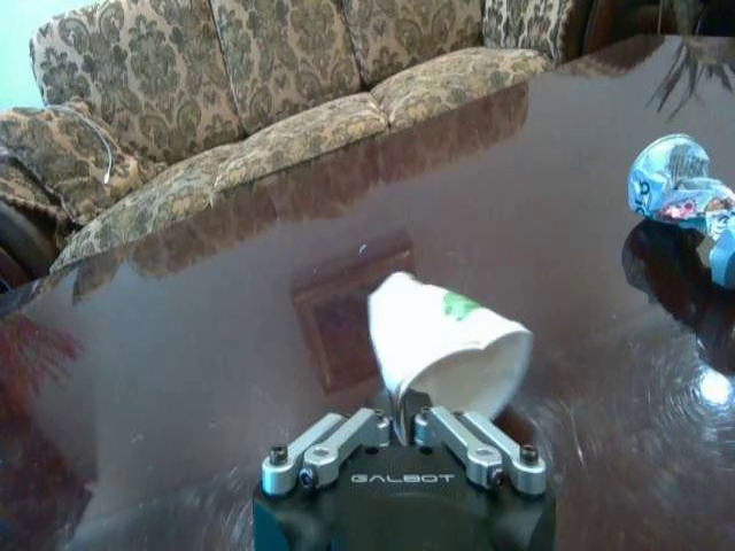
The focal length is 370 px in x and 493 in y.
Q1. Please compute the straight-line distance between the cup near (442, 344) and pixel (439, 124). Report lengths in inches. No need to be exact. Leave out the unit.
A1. 22

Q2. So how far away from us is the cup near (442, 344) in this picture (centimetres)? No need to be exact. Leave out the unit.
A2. 20

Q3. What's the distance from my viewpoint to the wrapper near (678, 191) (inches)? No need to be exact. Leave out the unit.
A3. 11

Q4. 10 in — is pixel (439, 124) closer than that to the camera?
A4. no

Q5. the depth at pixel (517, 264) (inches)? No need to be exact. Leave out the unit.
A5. 13

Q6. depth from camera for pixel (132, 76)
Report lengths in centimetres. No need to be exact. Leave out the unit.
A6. 153

